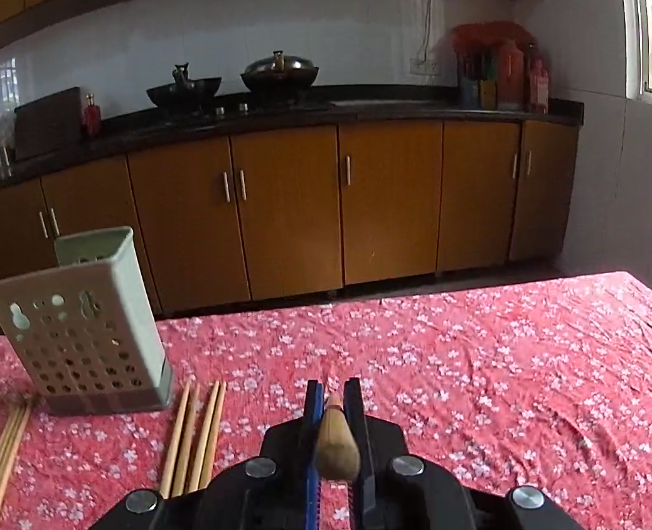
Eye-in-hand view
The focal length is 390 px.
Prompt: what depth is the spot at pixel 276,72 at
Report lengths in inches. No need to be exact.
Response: 53 inches.

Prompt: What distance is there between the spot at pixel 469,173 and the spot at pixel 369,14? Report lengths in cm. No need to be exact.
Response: Close to 96 centimetres.

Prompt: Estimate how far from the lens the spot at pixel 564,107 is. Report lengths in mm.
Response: I'd say 1504 millimetres.

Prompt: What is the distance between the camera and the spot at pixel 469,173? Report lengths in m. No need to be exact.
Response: 1.47 metres.

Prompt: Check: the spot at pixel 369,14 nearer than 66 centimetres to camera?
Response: Nope

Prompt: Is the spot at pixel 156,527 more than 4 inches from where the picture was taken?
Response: Nope

